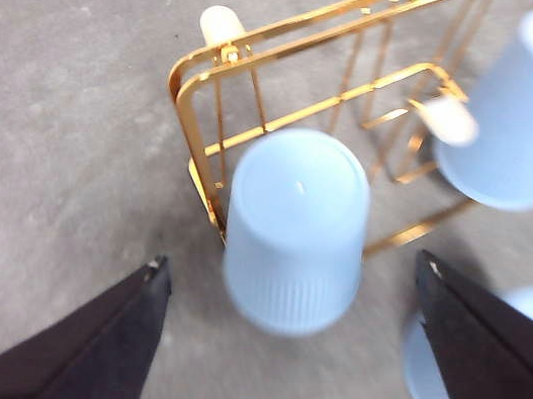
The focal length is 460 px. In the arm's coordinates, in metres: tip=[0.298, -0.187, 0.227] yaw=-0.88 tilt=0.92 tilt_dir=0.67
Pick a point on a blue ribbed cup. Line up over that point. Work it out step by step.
Blue ribbed cup: pixel (298, 209)
Where the gripper would land: (289, 372)
Offset right in the image ≈ 0.002 m
Offset up in the image ≈ 0.042 m
Image right, in the arm's axes = (cos(yaw), sin(yaw)) = (cos(-0.88), sin(-0.88)) = (0.637, -0.771)
Image up, in the arm's axes = (-sin(yaw), cos(yaw)) = (0.771, 0.637)
Move = offset right × image right + offset up × image up = 0.002 × (0.637, -0.771) + 0.042 × (0.771, 0.637) = (0.034, 0.025) m
New position = tip + move = (0.298, -0.187) + (0.034, 0.025) = (0.332, -0.162) m
Length of the move = √(0.034² + 0.025²) = 0.042 m
Lined up before the move (within 0.02 m)? 0.042 ≥ 0.02, so no
